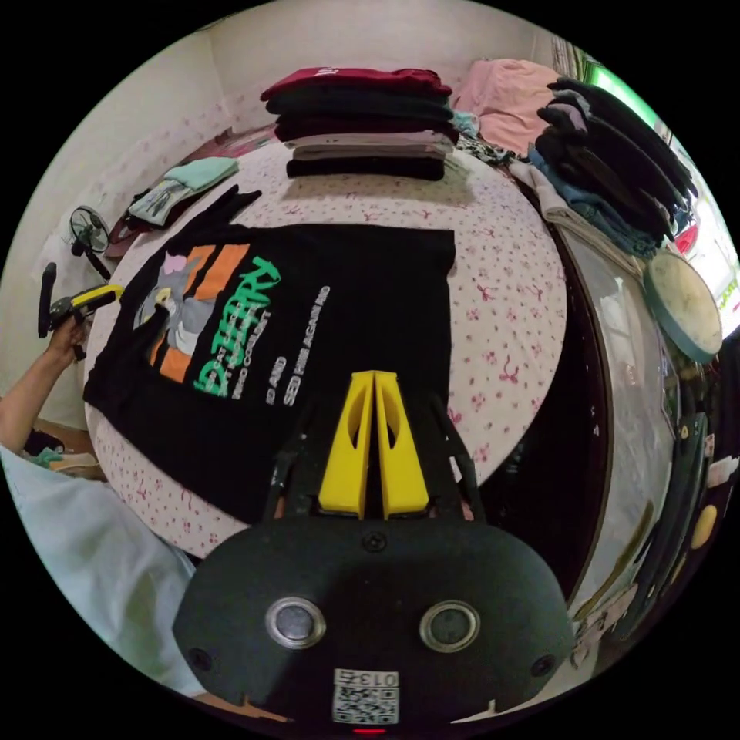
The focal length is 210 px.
[request] Which of these two is further from the camera: the spot at [462, 425], the spot at [458, 228]? Tell me briefly.
[reply] The spot at [458, 228] lies farther out.
[request] what is distance between the spot at [458, 228] and the spot at [314, 363]
Tell me briefly.
[reply] Around 298 millimetres.
[request] What's the z-distance of the spot at [418, 486] from the camera? Tell me briefly.
[reply] 63 millimetres or so.
[request] Estimate the distance from the camera to the spot at [274, 425]. Tell me briefly.
[reply] Around 189 millimetres.
[request] Need depth of the spot at [314, 363] from the camera. Tell me briefly.
[reply] 211 millimetres, roughly.
[request] Distance of the spot at [462, 425] relative to the spot at [280, 345]? Tell me briefly.
[reply] I get 204 millimetres.
[request] how far away is the spot at [243, 424] from the camera in this shot
Tell me briefly.
[reply] 187 millimetres, roughly.
